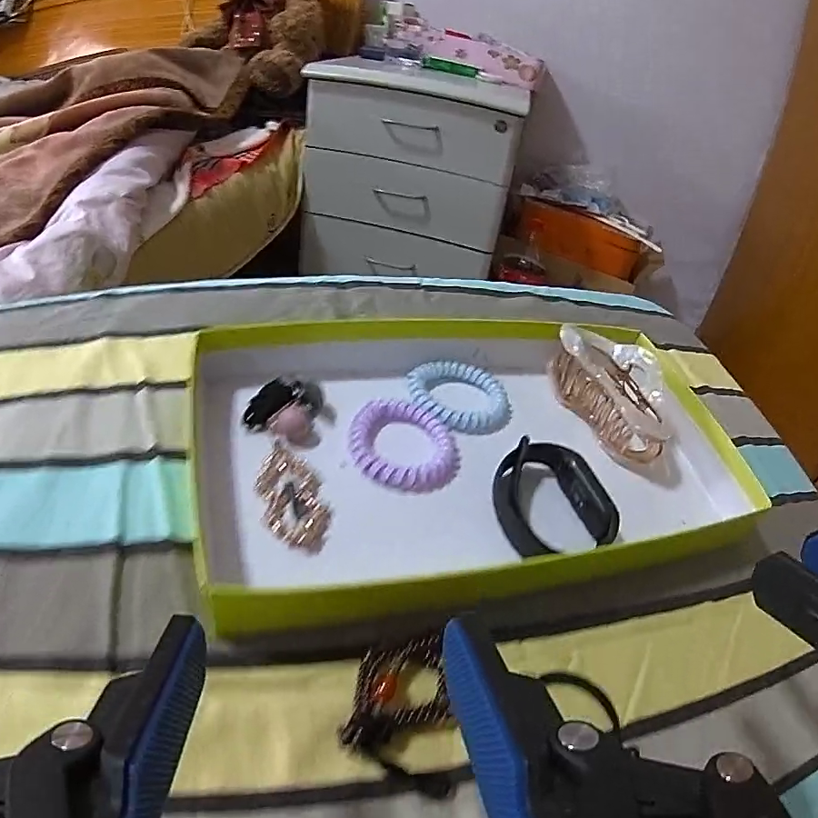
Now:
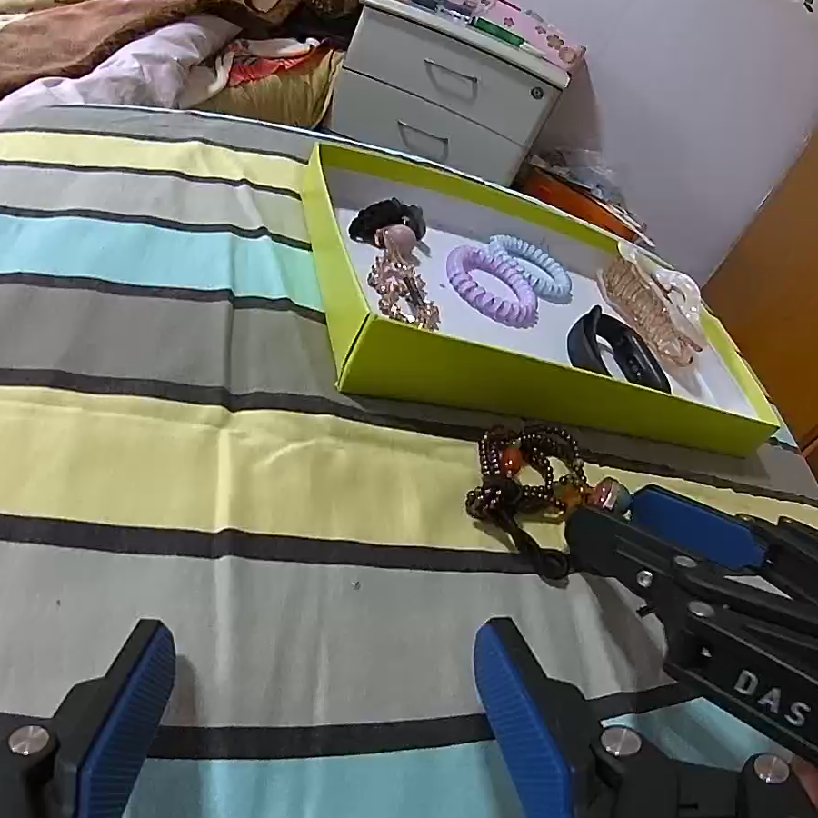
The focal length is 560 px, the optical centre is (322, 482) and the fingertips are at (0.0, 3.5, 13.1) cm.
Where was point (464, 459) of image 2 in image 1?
[344, 684]
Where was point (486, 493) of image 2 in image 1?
[350, 731]
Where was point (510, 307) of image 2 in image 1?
[416, 473]
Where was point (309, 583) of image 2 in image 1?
out of view
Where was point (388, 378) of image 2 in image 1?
[259, 620]
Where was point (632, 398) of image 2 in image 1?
[546, 570]
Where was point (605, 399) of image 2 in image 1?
[511, 579]
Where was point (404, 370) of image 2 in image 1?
[269, 616]
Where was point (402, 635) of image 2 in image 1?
out of view
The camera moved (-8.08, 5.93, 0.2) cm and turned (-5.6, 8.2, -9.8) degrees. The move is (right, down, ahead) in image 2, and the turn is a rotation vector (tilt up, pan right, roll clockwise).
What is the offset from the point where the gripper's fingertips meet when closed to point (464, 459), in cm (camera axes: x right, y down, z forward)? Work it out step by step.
Match in image 1: (344, 684)
Lens distortion: small
With the camera's turn undone = (344, 684) rotated by (5.6, -8.2, 9.8) degrees = (235, 620)
Disparity in x = 235 - 464 = -229 px
Pixels from centre = 235 - 322 = -87 px
Depth = (focal length * move right - pixels from centre * move ahead) / disparity = (560 * (-8.08) - (-87) * 0.2) / (-229) = (-4524.8 - (-17.4)) / (-229) = -4507.4 / (-229) = 19.7 cm
Right of the camera = (x - centre x) * depth / focal length = (464 - 322) * 19.7 / 560 = 5.0 cm
Down from the camera = (y - centre y) * depth / focal length = (459 - 482) * 19.7 / 560 = -0.8 cm
From the fingertips = (right, down, depth) - fingertips = (5.0, -0.8, 19.7) - (0.0, 3.5, 13.1) = (5.0, -4.3, 6.6) cm
Is that point where the fingertips would close? no
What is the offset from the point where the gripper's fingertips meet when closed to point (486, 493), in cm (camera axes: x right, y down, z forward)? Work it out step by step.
Match in image 1: (350, 731)
Lens distortion: significant, but it mostly cancels in the depth
With the camera's turn undone = (350, 731) rotated by (5.6, -8.2, 9.8) degrees = (233, 664)
Disparity in x = 233 - 486 = -253 px
Pixels from centre = 233 - 322 = -89 px
Depth = (focal length * move right - pixels from centre * move ahead) / disparity = (560 * (-8.08) - (-89) * 0.2) / (-253) = (-4524.8 - (-17.8)) / (-253) = -4507 / (-253) = 17.8 cm
Right of the camera ≈ 5.4 cm
Down from the camera ≈ 0.3 cm
From the fingertips = (right, down, depth) - fingertips = (5.4, 0.3, 17.8) - (0.0, 3.5, 13.1) = (5.4, -3.2, 4.7) cm
Is that point where the fingertips would close? no
